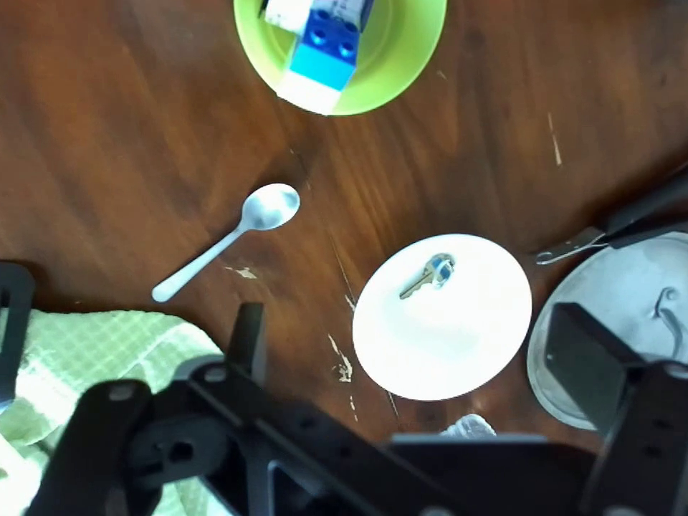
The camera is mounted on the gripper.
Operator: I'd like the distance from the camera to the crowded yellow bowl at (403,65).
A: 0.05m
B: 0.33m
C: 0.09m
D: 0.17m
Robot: B
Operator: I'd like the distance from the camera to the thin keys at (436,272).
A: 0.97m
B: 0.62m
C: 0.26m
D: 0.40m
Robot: D
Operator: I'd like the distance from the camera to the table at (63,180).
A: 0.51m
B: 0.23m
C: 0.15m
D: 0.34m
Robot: D
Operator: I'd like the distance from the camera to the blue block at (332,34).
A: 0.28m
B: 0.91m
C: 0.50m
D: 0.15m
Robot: A
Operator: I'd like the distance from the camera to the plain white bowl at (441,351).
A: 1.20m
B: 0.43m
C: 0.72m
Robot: B
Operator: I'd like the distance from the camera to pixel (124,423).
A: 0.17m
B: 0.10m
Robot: B
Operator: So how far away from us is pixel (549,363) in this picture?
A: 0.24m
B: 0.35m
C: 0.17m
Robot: C
